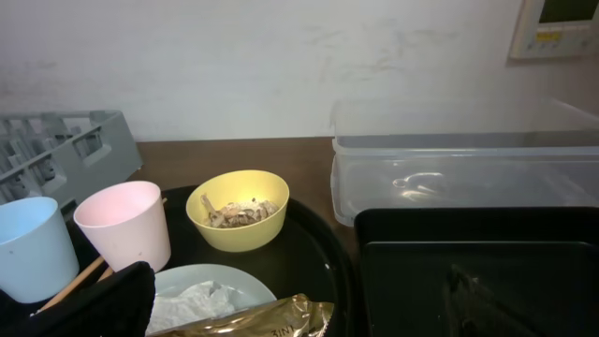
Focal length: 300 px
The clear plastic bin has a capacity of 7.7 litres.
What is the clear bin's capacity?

The clear bin's capacity is 7.7 litres.

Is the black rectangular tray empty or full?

Mostly empty

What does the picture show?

A tabletop against a white wall holds pink and blue cups, a yellow bowl, a pale plate and a gold wrapper on a round black tray, beside a black rectangular tray and a clear plastic bin.

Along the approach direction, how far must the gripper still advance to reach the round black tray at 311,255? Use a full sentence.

Along where the gripper points, the separation between its tips and the round black tray at 311,255 is 18.9 centimeters.

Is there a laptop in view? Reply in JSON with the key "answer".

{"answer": "no"}

